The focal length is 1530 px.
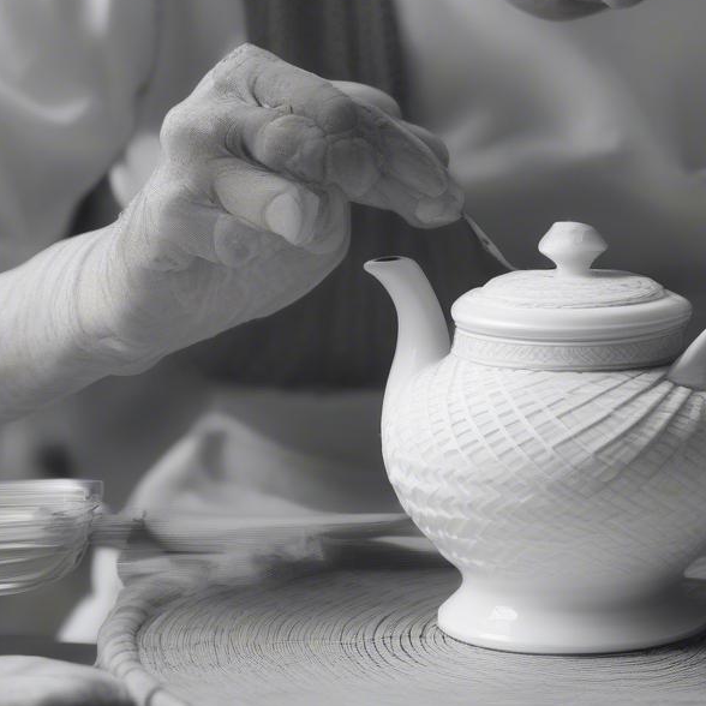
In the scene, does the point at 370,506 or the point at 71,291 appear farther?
the point at 370,506

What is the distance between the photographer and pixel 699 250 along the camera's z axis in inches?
48.8

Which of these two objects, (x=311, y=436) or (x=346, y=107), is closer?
(x=346, y=107)

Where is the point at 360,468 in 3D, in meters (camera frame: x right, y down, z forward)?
(0.01, 0.10, 1.30)

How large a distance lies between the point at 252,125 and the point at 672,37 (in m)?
0.50

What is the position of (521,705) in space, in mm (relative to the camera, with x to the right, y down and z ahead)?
(77, 161, 707)

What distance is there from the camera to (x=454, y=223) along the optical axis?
1.17 m

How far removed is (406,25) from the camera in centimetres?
115

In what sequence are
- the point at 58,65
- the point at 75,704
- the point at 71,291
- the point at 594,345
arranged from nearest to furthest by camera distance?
1. the point at 75,704
2. the point at 594,345
3. the point at 71,291
4. the point at 58,65

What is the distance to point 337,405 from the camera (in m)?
1.27

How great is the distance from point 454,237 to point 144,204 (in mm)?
379

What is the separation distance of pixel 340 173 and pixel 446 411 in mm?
133

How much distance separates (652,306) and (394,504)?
0.57 m

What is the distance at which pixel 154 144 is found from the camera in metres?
1.20

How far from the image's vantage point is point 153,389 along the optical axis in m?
1.33

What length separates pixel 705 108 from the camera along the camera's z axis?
1.21 meters

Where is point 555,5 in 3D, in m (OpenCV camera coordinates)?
(0.13, -0.22, 0.95)

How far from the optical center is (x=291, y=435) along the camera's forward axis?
129cm

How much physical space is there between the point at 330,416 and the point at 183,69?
0.31 m

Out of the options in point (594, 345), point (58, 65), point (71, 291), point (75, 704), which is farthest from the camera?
point (58, 65)

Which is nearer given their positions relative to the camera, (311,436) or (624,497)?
(624,497)

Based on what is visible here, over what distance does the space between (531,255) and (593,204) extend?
64 millimetres

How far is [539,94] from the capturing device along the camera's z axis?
3.83 feet
